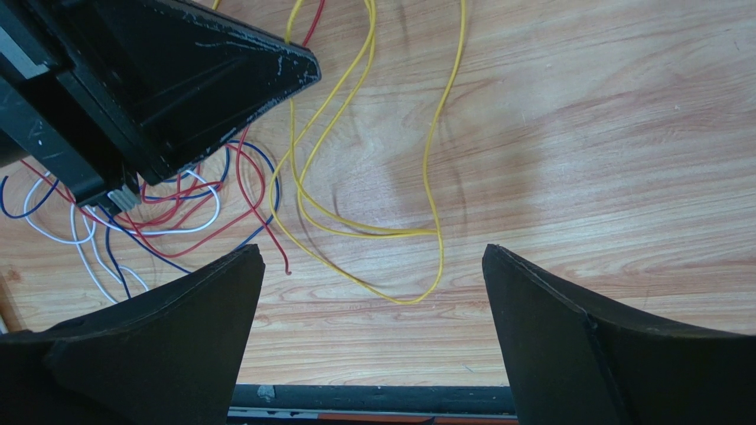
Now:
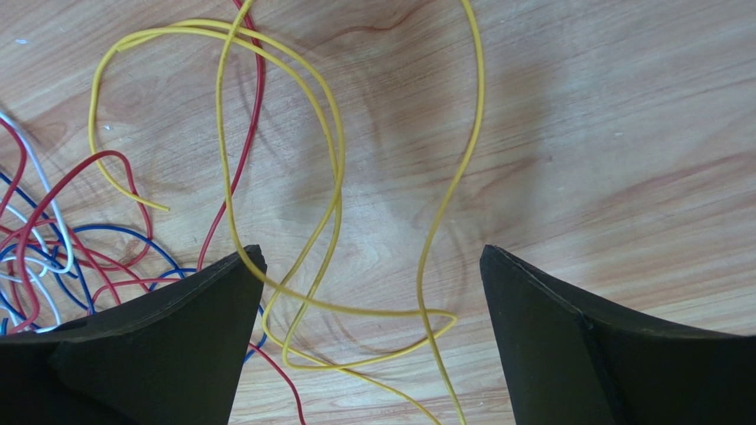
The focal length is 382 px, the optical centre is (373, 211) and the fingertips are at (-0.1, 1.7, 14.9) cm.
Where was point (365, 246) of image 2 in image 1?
[366, 138]
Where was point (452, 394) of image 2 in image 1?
[412, 294]
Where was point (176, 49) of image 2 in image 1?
out of view
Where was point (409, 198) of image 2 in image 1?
[403, 101]
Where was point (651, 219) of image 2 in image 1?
[571, 138]
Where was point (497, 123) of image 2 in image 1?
[470, 50]
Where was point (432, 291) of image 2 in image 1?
[409, 185]
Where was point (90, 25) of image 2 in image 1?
out of view
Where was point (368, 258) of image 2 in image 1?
[366, 149]
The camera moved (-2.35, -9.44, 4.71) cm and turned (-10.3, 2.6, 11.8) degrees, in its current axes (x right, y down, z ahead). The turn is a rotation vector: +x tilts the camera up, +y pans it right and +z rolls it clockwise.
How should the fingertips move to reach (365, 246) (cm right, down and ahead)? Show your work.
Same point in image 1: (366, 138)
Lens distortion: small
Corrected for the turn = (366, 138) rotated by (10.3, -2.6, -11.8) degrees = (325, 69)
Parallax in y = 69 - 246 = -177 px
Pixels from centre = 69 - 211 = -142 px
Depth = (focal length × move down - pixels from centre × move ahead) / parallax = (382 × (-9.44) - (-142) × 4.71) / (-177) = (-3606.08 - (-668.82)) / (-177) = -2937.26 / (-177) = 16.6 cm
Right of the camera = (x - centre x) × depth / focal length = (365 - 373) × 16.6 / 382 = -0.3 cm
Down from the camera = (y - centre y) × depth / focal length = (246 - 211) × 16.6 / 382 = 1.5 cm
From the fingertips = (right, down, depth) - fingertips = (-0.3, 1.5, 16.6) - (-0.1, 1.7, 14.9) = (-0.2, -0.2, 1.7) cm
Between the fingers? maybe
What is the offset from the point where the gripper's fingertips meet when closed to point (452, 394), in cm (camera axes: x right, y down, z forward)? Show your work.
Same point in image 1: (412, 294)
Lens distortion: small
Corrected for the turn = (412, 294) rotated by (10.3, -2.6, -11.8) degrees = (403, 217)
Parallax in y = 217 - 394 = -177 px
Pixels from centre = 217 - 211 = 6 px
Depth = (focal length × move down - pixels from centre × move ahead) / parallax = (382 × (-9.44) - 6 × 4.71) / (-177) = (-3606.08 - 28.26) / (-177) = -3634.34 / (-177) = 20.5 cm
Right of the camera = (x - centre x) × depth / focal length = (452 - 373) × 20.5 / 382 = 4.2 cm
Down from the camera = (y - centre y) × depth / focal length = (394 - 211) × 20.5 / 382 = 9.8 cm
From the fingertips = (right, down, depth) - fingertips = (4.2, 9.8, 20.5) - (-0.1, 1.7, 14.9) = (4.3, 8.1, 5.6) cm
Between the fingers? no
